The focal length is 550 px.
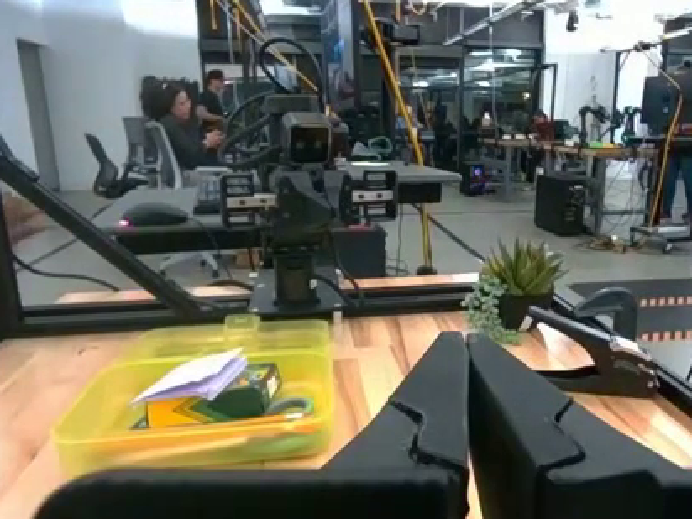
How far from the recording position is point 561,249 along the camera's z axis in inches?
176.82

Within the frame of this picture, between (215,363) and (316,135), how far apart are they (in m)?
0.246

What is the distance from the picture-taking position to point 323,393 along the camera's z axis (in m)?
0.516

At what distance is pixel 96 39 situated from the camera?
5.467 meters

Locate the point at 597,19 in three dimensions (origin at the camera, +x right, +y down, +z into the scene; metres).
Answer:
(2.540, -2.438, 5.210)

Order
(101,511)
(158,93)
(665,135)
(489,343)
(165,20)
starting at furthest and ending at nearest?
(165,20) → (665,135) → (158,93) → (489,343) → (101,511)

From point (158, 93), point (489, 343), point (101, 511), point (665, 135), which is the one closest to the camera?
point (101, 511)

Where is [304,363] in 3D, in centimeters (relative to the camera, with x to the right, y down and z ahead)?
(-4.0, 10.8, 57.5)

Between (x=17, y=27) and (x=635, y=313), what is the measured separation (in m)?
5.980

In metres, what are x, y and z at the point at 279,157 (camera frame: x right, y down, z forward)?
(-0.070, -0.112, 0.610)

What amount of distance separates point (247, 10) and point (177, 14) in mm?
977

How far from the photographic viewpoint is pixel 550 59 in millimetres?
5389

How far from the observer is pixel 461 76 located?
18.137 ft

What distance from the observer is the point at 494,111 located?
5.641m

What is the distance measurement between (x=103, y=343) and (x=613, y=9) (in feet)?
19.218

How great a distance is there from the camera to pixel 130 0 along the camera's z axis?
5383 millimetres

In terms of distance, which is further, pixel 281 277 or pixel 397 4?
pixel 397 4

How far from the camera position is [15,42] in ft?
17.057

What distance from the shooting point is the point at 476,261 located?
13.490ft

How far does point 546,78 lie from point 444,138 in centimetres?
123.3

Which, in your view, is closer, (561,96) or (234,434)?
(234,434)

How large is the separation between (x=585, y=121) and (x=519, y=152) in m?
1.126

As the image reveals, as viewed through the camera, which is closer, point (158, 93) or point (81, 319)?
point (81, 319)
